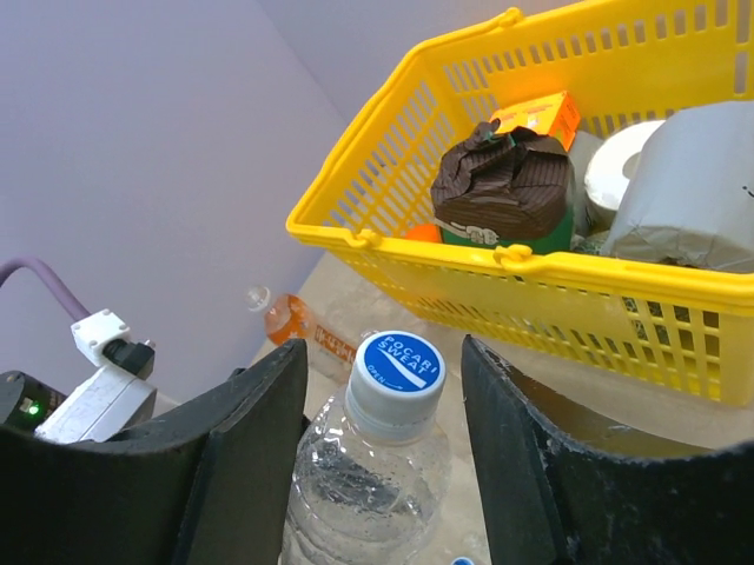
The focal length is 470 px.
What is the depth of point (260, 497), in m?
0.093
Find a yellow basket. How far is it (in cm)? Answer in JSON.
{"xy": [634, 61], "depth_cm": 45.7}
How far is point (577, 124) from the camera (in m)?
0.541
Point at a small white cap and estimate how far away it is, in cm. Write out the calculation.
Location: (394, 391)
Opposite edges: (381, 438), (409, 334)
Size in the image = √((409 - 381)² + (438 - 334)²) = 108 px
Actual size ≈ 3.3 cm
Distance = focal length · actual size / size in the image = 470 · 3.3 / 108 = 14.4 cm
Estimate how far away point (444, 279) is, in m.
0.431
